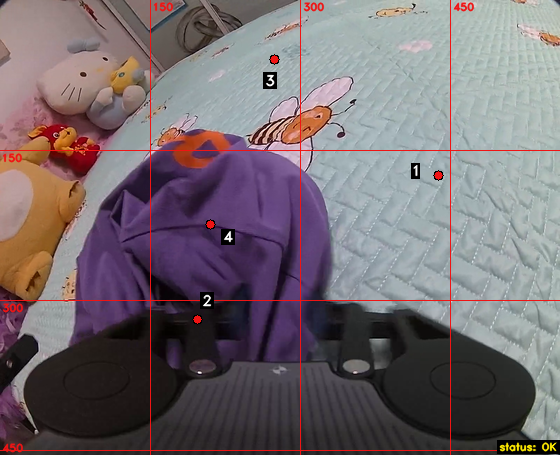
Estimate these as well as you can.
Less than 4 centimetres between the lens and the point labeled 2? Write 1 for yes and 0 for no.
0

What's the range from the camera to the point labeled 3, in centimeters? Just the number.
45.7

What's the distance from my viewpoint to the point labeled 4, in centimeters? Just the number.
13.4

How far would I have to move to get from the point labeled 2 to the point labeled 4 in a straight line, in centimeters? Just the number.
6.4

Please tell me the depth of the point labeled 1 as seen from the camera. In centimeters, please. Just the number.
17.0

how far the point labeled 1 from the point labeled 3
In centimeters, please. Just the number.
44.5

